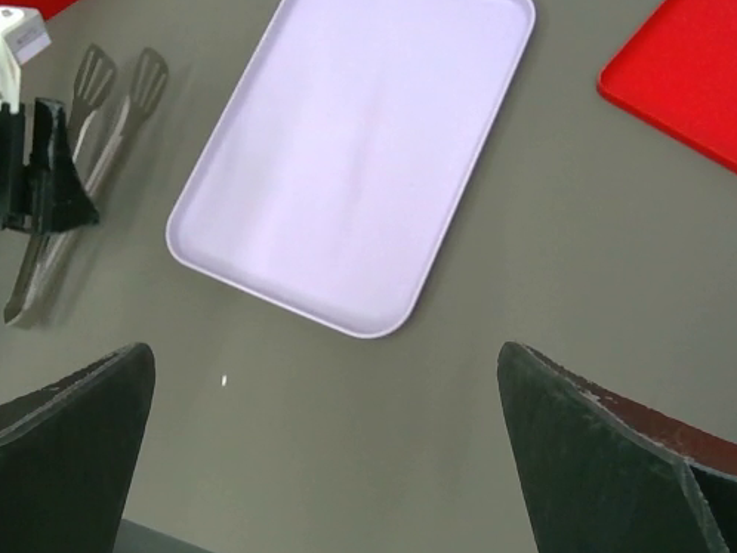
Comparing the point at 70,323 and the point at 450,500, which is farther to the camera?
the point at 70,323

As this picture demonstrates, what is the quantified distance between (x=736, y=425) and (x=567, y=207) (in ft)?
0.561

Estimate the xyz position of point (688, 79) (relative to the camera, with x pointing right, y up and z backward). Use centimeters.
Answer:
(23.0, 14.2, -42.4)

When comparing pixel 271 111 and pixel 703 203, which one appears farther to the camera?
pixel 271 111

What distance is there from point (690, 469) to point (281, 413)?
0.370 meters

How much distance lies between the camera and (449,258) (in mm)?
427

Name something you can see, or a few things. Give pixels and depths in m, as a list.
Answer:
- tray (354,138): 0.471 m

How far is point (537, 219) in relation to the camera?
0.420m

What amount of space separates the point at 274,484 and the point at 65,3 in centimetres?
54.3

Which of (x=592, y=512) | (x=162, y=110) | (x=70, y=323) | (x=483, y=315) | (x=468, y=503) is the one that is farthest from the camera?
(x=162, y=110)

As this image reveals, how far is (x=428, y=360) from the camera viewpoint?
40.9 centimetres

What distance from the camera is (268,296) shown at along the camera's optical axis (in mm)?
447

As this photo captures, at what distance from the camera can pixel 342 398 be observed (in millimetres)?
415

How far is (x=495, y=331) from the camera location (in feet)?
1.327

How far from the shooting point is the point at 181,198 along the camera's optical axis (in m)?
0.480

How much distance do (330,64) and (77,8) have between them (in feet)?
1.026

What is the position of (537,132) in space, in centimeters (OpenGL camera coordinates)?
(12.6, 10.8, -43.9)

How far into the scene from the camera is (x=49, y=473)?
9.2 centimetres
